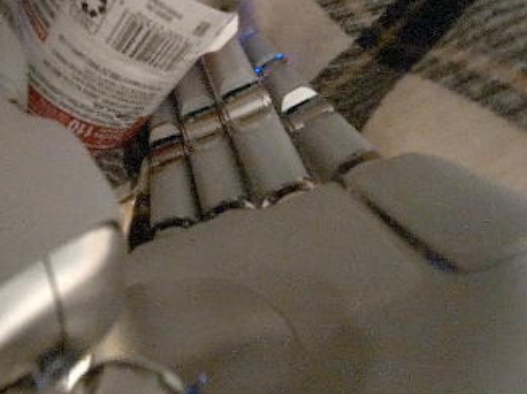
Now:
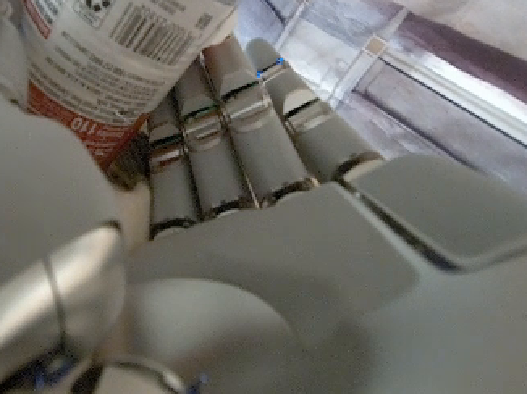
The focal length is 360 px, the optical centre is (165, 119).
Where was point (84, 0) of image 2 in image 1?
moved
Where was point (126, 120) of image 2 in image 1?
moved
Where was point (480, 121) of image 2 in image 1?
out of view
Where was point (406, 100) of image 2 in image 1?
out of view
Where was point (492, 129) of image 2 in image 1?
out of view
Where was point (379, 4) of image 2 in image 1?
out of view
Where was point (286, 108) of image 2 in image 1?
on the gripper
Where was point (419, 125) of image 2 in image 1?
out of view
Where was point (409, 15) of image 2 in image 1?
out of view
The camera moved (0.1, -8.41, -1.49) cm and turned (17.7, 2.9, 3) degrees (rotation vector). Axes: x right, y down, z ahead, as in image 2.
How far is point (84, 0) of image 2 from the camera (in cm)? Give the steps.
In image 1: it moved, so can't triangulate
Depth by eye ≈ 8.9 cm
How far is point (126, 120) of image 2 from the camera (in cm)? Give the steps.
In image 1: it moved, so can't triangulate
Depth by eye ≈ 11.0 cm
